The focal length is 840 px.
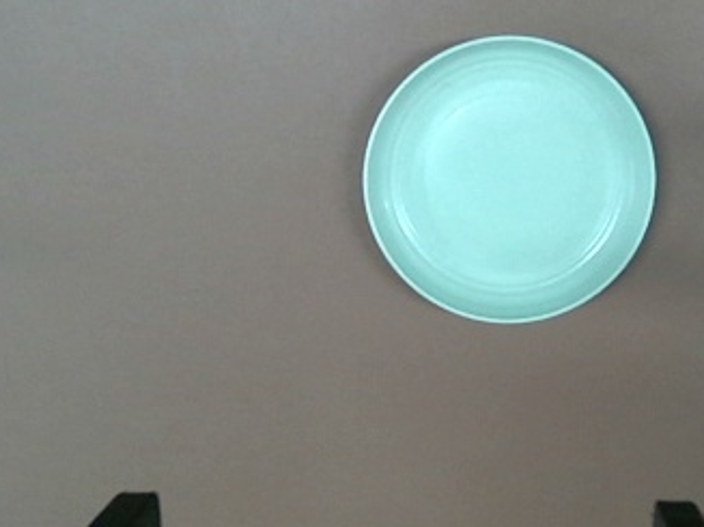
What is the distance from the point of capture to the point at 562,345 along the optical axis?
61.1 centimetres

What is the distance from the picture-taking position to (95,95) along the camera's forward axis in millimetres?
615

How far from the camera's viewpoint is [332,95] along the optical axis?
1.935 ft

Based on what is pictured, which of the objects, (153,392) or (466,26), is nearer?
(466,26)

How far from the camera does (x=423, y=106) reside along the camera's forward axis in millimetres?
574

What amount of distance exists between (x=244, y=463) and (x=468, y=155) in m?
0.298

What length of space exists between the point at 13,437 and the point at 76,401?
2.43 inches

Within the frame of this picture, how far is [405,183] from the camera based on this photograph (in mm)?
591

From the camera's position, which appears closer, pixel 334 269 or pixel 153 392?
pixel 334 269

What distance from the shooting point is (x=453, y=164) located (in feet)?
1.920

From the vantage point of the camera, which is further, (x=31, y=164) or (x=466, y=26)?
(x=31, y=164)

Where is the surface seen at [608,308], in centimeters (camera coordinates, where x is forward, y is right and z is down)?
(59.9, 18.8, 3.4)

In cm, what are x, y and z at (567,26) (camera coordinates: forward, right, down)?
(55.3, 14.7, -16.3)

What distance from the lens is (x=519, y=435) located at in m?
0.634

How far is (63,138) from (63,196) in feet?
0.140

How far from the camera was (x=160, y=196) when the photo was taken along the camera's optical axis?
24.71 inches

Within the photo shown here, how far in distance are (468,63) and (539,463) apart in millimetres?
309

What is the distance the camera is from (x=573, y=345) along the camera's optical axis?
24.01 inches

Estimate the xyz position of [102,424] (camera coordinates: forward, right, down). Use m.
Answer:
(0.682, -0.191, 0.124)

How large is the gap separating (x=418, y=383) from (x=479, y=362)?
0.049 meters

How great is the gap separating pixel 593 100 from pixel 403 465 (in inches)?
12.31

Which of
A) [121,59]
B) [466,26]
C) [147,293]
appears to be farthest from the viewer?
[147,293]

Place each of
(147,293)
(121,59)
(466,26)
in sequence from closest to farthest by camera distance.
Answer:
1. (466,26)
2. (121,59)
3. (147,293)
